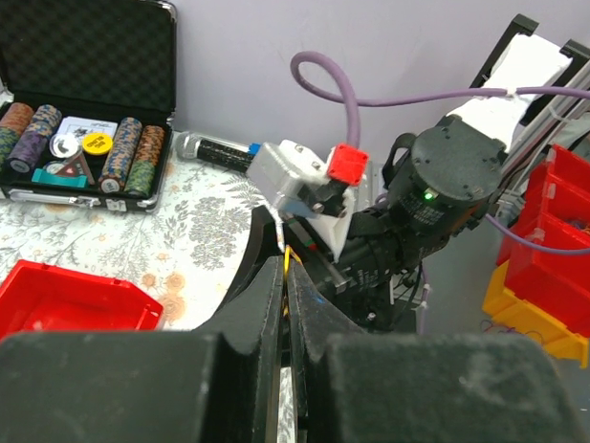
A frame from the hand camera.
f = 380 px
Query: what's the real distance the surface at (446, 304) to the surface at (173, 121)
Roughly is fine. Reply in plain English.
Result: My estimate is 0.65 meters.
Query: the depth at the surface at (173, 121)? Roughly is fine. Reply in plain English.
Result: Around 0.80 meters.
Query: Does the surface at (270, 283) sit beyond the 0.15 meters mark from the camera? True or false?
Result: False
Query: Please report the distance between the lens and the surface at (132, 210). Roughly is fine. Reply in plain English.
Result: It's roughly 0.62 meters from the lens.
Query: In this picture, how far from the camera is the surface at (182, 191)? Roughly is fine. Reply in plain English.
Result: Depth: 0.68 meters.
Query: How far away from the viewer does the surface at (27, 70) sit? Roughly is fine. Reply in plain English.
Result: It's 0.65 meters away.
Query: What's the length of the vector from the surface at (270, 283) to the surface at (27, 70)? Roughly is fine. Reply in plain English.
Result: roughly 0.76 meters
